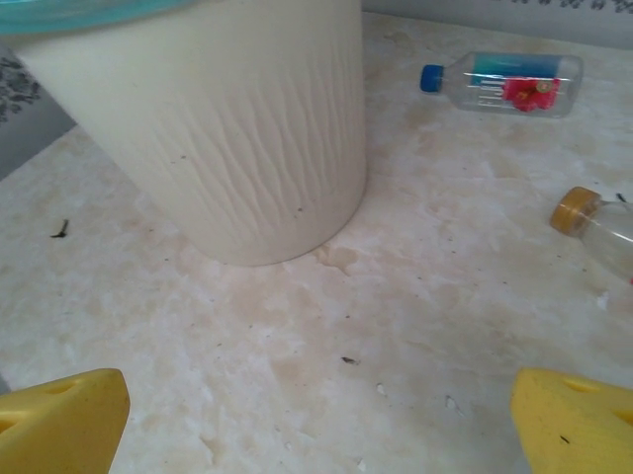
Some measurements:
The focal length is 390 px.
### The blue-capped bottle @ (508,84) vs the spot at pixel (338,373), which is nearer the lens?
The spot at pixel (338,373)

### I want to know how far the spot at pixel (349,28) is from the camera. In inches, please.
Approx. 10.4 in

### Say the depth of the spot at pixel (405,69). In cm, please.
Approx. 53.2 cm

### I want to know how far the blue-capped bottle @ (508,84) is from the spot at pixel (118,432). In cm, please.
Approx. 46.0 cm

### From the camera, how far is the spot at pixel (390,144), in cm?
Approx. 45.2 cm

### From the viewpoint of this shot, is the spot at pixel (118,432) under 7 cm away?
Nope

